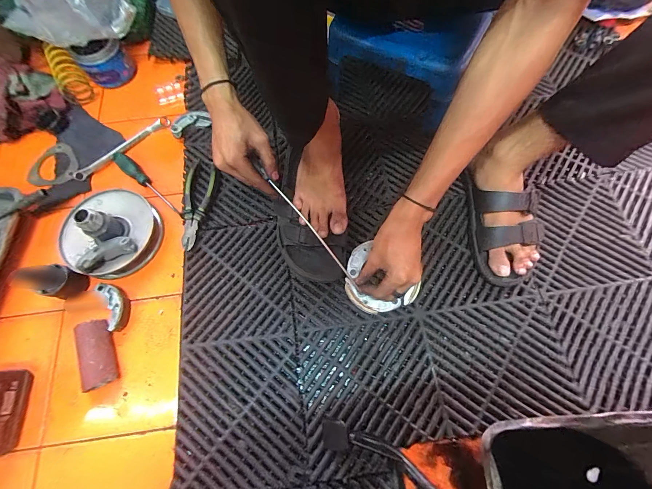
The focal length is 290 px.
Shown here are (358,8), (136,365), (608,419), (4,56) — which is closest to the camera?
(608,419)

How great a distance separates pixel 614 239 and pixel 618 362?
0.683ft

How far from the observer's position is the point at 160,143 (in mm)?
615

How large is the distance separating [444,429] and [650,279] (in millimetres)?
429

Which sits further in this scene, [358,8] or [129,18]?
[129,18]

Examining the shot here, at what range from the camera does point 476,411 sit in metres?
0.423

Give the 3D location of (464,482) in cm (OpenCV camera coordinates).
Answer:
(19.2, 33.1, 40.5)

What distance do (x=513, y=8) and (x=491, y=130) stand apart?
111 mm

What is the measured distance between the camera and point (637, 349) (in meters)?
0.452

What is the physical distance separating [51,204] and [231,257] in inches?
12.92

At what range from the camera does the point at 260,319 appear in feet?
1.583

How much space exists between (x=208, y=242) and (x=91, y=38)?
1.495 feet

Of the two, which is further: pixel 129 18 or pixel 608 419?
pixel 129 18

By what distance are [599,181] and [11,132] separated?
1.149m

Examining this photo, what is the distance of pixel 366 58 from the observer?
1.712 ft

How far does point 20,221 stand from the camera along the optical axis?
503mm

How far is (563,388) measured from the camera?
43.3 centimetres

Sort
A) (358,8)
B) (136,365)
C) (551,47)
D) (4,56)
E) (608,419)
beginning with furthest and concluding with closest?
(4,56)
(358,8)
(136,365)
(608,419)
(551,47)

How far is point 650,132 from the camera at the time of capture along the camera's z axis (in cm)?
31.5

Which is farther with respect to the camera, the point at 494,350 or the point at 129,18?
the point at 129,18

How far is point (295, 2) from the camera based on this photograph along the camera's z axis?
49.9cm

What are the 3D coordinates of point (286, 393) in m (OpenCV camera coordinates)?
(-0.060, 0.227, 0.443)

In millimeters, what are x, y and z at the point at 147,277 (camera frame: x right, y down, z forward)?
(-311, 57, 507)
